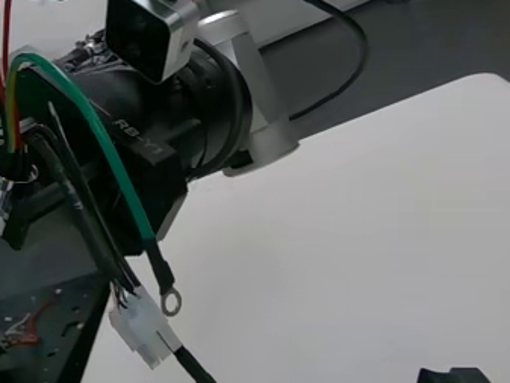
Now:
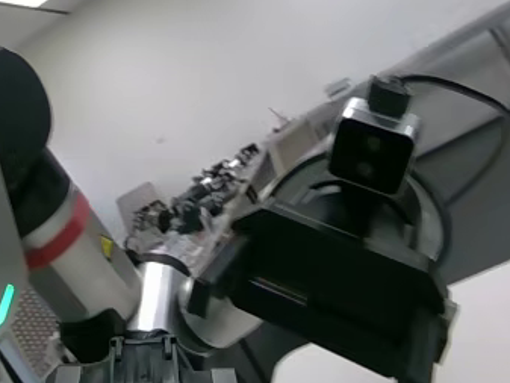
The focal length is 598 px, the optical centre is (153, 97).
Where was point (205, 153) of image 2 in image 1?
[89, 19]
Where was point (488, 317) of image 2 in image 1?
[325, 165]
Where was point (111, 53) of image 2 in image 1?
out of view
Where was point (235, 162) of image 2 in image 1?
hidden
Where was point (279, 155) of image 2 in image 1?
hidden
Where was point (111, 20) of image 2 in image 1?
out of view
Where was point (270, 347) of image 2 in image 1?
hidden
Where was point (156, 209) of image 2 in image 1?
hidden
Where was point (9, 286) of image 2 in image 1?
out of view
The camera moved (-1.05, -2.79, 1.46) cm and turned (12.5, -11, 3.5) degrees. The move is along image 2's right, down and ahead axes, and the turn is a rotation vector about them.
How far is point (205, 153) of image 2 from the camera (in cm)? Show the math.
In image 1: (89, 19)
Lens distortion: small
With the camera's turn undone = (89, 19) rotated by (-12.5, 11, -3.5) degrees = (204, 151)
Shift in y = 151 − 153 = -2 px, too small to triangulate
Estimated depth ≈ 534.8 cm
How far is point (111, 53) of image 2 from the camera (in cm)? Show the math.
In image 1: out of view, so can't triangulate
Estimated depth ≈ 563.4 cm
